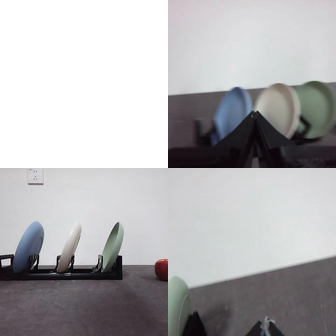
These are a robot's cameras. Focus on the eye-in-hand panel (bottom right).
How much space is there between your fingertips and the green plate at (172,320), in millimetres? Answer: 319
